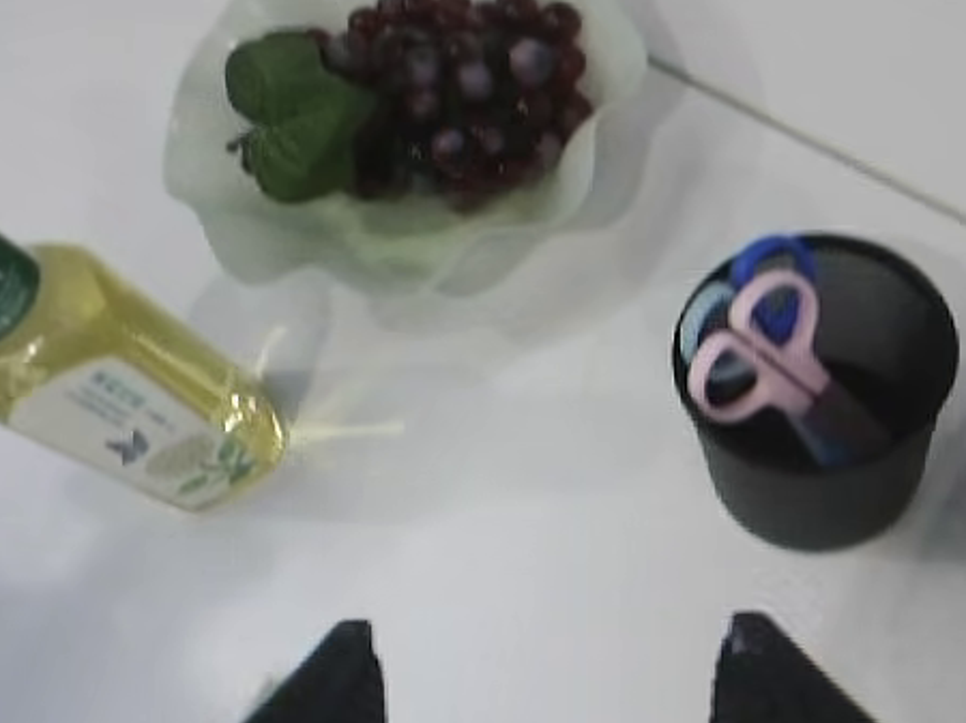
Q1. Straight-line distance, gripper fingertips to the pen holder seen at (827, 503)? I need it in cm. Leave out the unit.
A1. 22.6

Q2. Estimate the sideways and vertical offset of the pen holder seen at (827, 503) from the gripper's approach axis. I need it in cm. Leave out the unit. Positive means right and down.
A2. (9.3, 8.5)

